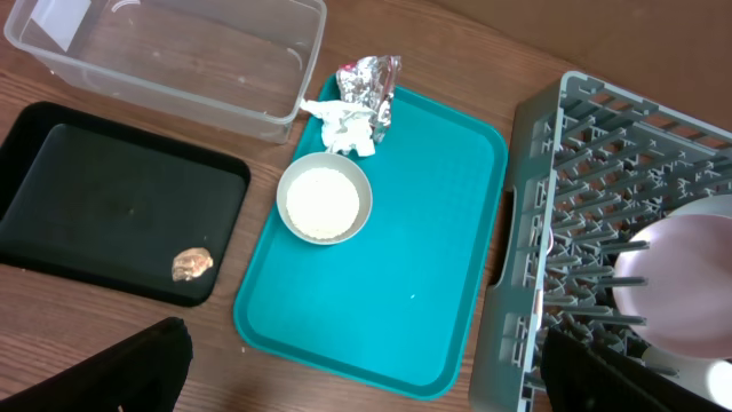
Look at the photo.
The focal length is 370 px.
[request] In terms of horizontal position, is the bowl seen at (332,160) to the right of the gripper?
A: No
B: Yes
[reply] A
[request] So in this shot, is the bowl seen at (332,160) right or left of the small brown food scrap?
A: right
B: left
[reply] A
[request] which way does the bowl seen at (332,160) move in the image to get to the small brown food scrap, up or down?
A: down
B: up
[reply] A
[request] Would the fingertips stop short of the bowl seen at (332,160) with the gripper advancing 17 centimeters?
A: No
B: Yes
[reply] B
